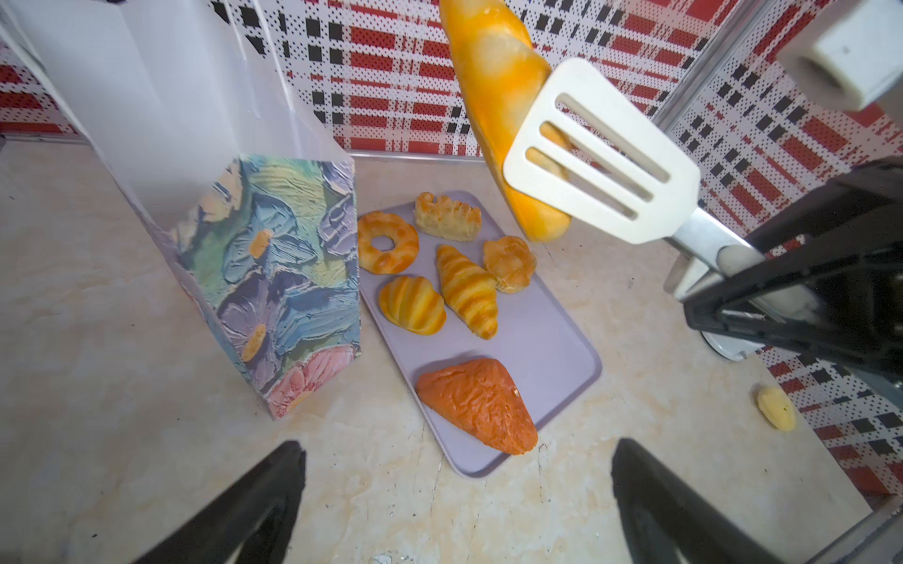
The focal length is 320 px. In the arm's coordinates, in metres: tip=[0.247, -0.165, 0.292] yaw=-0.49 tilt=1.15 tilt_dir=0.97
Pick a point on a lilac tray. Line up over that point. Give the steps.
Lilac tray: pixel (551, 342)
Going straight down, the gripper lands at: (388, 522)
Gap right in the picture ≈ 0.214 m
Gap up in the picture ≈ 0.204 m
Picture right, in the arm's axes = (cos(yaw), sin(yaw)) = (cos(-0.49), sin(-0.49)) = (0.882, -0.471)
Picture up, in the arm's axes = (-sin(yaw), cos(yaw)) = (0.471, 0.882)
Move = gap right × picture right + gap up × picture up = 0.214 × (0.882, -0.471) + 0.204 × (0.471, 0.882) = (0.285, 0.079) m
New position = tip + move = (0.247, -0.165) + (0.285, 0.079) = (0.532, -0.086) m
Distance to move = √(0.285² + 0.079²) = 0.296 m
Lined up before the move (within 0.02 m)? 0.296 ≥ 0.02, so no
